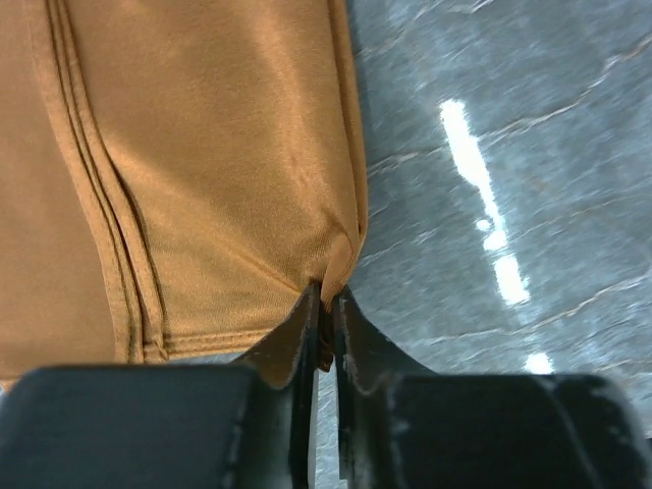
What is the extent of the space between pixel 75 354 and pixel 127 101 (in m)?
0.112

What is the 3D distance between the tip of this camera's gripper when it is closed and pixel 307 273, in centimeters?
1.1

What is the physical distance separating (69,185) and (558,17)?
173 millimetres

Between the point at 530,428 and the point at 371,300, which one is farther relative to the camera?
the point at 371,300

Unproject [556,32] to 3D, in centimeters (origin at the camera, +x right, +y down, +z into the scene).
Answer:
(6.7, -6.3, 11.7)

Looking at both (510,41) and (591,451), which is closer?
(591,451)

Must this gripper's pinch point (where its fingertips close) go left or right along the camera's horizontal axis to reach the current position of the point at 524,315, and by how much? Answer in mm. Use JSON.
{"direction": "right", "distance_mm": 73}

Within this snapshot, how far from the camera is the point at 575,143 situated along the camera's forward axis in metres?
0.126

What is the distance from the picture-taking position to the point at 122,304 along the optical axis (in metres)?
0.160

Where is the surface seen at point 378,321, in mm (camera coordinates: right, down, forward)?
(18, 29, 156)

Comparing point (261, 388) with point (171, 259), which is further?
point (171, 259)

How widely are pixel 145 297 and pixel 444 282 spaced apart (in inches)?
4.58

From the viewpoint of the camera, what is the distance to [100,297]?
16.1 centimetres

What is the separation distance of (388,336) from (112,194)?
0.117m

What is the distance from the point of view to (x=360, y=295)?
6.01 inches

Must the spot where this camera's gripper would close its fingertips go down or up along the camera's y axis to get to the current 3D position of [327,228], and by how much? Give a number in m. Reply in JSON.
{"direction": "up", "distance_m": 0.025}

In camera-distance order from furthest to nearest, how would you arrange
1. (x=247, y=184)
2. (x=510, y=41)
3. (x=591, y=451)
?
(x=247, y=184), (x=510, y=41), (x=591, y=451)

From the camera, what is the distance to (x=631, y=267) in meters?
0.137

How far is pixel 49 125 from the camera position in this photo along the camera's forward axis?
14.0cm

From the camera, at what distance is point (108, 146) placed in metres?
0.140

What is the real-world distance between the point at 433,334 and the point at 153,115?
12.9cm

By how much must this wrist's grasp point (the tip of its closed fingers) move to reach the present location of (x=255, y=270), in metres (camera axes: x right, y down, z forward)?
(-0.027, -0.009, 0.001)

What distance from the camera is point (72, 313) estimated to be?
166 mm

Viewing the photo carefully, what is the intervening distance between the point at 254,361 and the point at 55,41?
0.128 meters

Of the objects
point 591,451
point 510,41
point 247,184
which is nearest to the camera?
point 591,451

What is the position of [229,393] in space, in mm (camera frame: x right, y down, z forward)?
(-9, 12, 33)

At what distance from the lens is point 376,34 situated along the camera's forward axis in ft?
0.402
